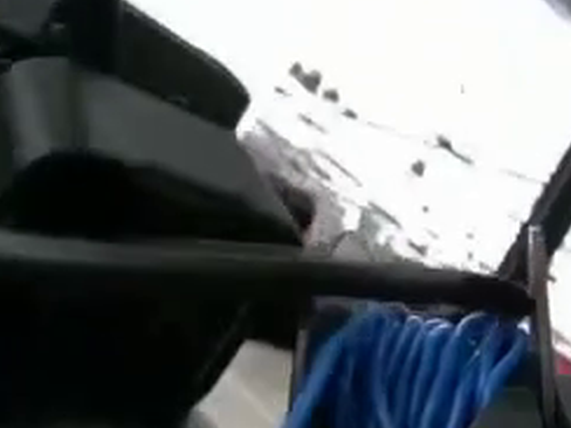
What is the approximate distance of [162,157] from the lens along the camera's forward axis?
14.0cm

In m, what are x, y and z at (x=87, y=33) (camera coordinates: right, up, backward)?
(-0.039, 0.037, -0.173)

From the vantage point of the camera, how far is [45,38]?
0.185m

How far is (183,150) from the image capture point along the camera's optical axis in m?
0.146

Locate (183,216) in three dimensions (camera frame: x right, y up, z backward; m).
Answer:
(-0.017, -0.001, -0.138)

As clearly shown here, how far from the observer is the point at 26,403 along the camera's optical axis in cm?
14.3

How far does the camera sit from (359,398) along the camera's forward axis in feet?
0.373

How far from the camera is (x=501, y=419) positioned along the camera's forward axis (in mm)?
81

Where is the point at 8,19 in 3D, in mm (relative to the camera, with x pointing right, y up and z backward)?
(-61, 43, -194)

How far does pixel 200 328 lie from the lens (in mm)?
148

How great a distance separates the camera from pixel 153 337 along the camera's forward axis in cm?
14.9

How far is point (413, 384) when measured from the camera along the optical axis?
109mm

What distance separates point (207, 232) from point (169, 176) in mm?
11
